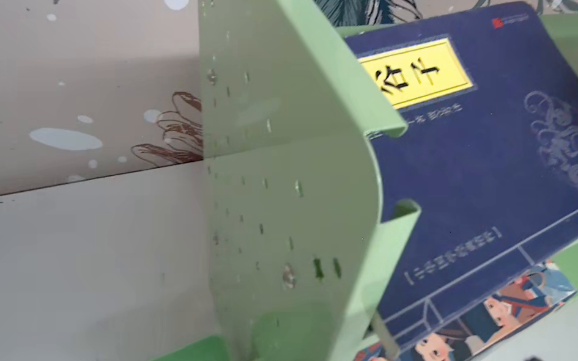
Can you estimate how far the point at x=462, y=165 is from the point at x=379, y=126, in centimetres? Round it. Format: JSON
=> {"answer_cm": 10}
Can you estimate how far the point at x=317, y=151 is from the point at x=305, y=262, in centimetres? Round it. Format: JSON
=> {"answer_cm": 4}
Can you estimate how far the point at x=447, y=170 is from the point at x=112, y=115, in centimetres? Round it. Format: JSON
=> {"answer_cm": 44}
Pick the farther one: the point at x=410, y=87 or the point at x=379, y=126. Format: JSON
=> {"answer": "point at x=410, y=87"}
